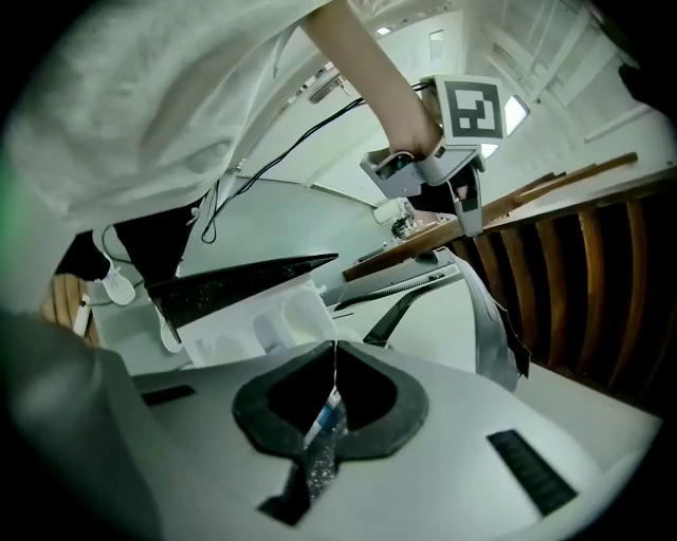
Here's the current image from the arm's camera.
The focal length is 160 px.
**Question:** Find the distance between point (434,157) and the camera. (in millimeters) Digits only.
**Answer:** 115

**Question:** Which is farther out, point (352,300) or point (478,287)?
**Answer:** point (352,300)

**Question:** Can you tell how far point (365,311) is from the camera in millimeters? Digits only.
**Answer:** 602

